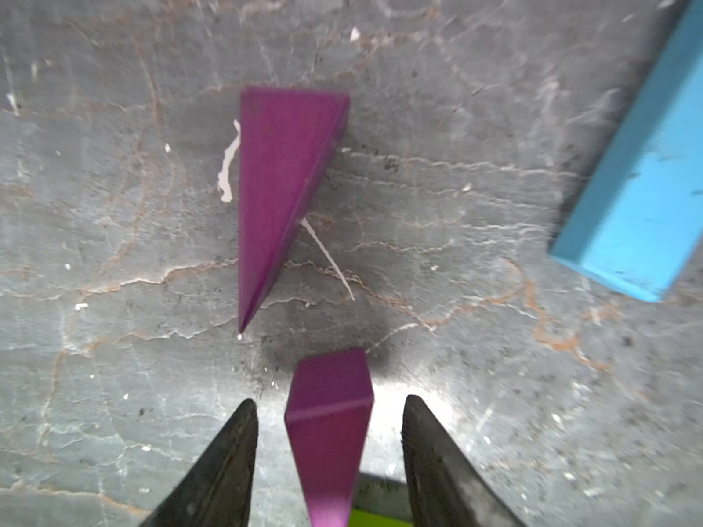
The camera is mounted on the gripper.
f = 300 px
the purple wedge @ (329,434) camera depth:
3 in
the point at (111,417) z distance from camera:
4 in
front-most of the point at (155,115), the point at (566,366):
the point at (155,115)
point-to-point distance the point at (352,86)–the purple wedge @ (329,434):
4 in
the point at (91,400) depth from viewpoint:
4 in
